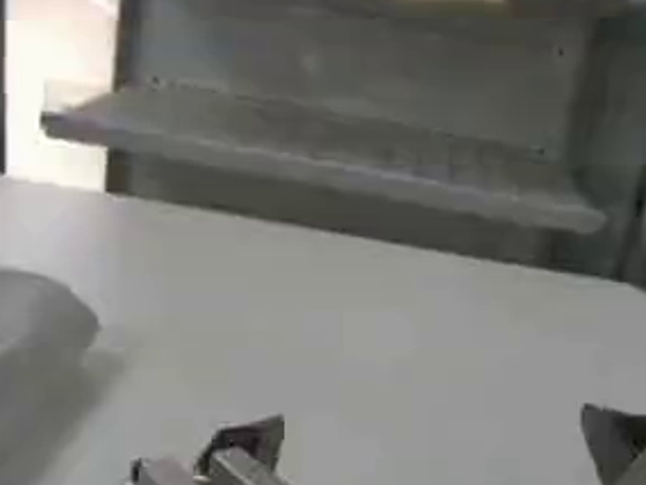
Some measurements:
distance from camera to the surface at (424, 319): 52.9 cm
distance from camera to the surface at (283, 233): 67.0 cm
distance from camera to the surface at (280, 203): 159.0 cm
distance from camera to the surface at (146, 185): 162.3 cm
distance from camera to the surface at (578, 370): 48.6 cm
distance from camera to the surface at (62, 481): 32.5 cm
